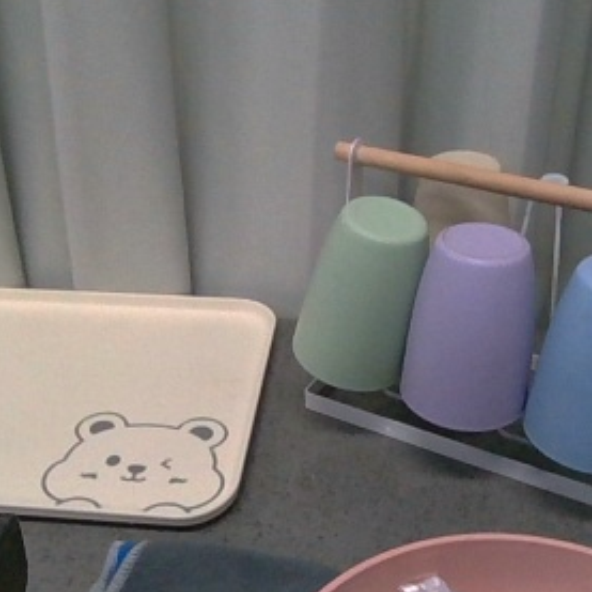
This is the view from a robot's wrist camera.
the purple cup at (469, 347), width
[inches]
about 2.8 inches
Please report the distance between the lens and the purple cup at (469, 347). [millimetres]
about 479 millimetres
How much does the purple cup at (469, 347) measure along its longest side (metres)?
about 0.122 metres
